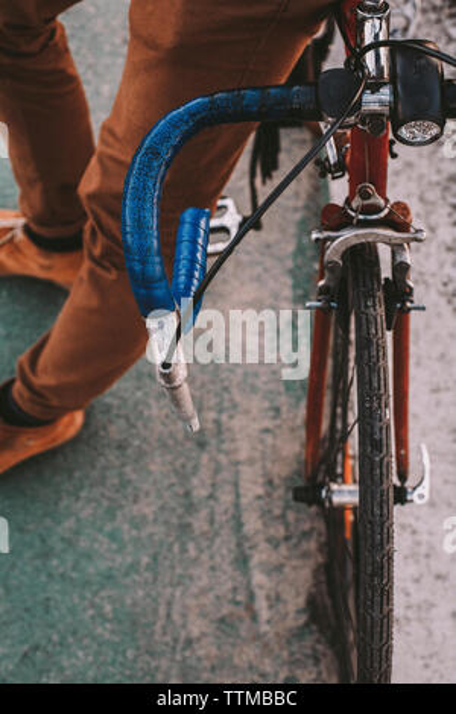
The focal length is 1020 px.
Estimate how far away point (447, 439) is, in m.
1.550
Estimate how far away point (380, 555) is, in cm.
111.2
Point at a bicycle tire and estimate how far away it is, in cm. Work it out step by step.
Location: (373, 476)
Edges: (361, 248), (364, 679)
Apparent span = √((364 - 361)² + (679 - 248)²) = 431 px
Physical span ≈ 47.3 cm
Depth = focal length · physical span / apparent span = 1020 · 47.3 / 431 = 111.9 cm
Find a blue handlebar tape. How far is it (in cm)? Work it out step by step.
Location: (161, 161)
Edges: (128, 271), (250, 88)
Apparent span = √((250 - 128)² + (271 - 88)²) = 220 px
Physical span ≈ 19.0 cm
Depth = focal length · physical span / apparent span = 1020 · 19.0 / 220 = 88.1 cm
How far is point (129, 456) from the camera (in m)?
1.622
